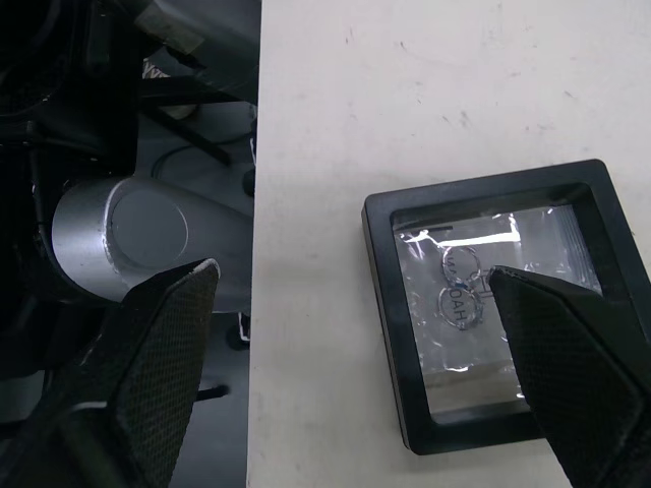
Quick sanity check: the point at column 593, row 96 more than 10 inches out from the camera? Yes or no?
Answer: no
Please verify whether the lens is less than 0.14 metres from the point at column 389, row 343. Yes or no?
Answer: yes
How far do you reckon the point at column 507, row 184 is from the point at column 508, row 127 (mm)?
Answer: roughly 34 millimetres
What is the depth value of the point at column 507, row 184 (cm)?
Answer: roughly 11.9 centimetres
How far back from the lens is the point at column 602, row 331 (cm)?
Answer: roughly 6.5 centimetres
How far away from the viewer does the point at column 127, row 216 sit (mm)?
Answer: roughly 266 millimetres
